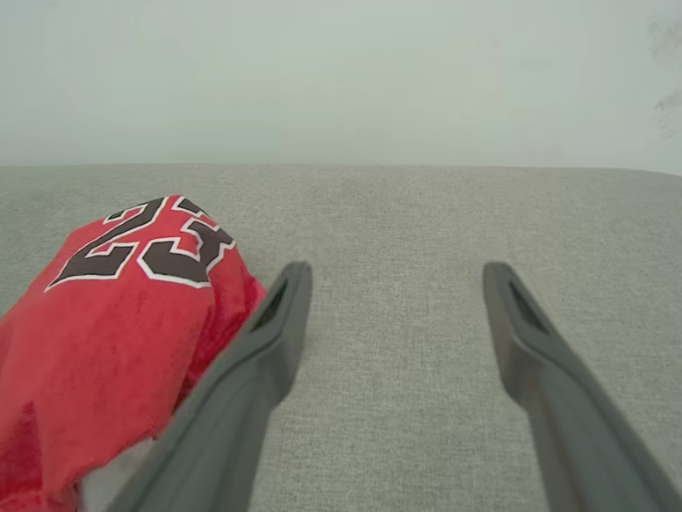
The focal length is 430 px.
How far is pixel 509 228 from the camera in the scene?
347mm

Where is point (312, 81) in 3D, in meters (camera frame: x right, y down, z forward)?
(-0.039, -0.246, 0.606)

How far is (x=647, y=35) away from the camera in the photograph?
49.6 centimetres

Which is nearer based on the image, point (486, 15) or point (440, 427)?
point (440, 427)

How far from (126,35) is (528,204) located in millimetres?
578

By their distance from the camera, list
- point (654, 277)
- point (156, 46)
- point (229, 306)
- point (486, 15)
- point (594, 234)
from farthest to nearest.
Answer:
point (156, 46), point (486, 15), point (594, 234), point (654, 277), point (229, 306)

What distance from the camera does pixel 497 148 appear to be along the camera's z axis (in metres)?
0.621

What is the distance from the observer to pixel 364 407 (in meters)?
0.233

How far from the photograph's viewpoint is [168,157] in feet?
2.355

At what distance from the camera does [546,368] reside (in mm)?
75

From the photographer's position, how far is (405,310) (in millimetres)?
283

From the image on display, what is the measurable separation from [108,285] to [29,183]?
372 millimetres

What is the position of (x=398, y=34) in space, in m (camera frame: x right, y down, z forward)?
(0.075, -0.291, 0.550)

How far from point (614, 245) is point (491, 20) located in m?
0.355

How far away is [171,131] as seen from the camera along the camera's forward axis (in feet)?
2.258

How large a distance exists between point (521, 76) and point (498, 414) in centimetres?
49.5

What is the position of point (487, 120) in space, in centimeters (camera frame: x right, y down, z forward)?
(21.2, -19.7, 59.9)

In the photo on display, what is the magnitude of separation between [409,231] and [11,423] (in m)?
0.269

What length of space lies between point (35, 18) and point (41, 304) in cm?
59.8

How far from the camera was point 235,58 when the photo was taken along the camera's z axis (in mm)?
604

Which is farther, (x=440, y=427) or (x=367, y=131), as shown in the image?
(x=367, y=131)

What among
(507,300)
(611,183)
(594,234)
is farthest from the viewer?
(611,183)

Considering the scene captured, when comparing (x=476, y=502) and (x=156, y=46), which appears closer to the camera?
(x=476, y=502)
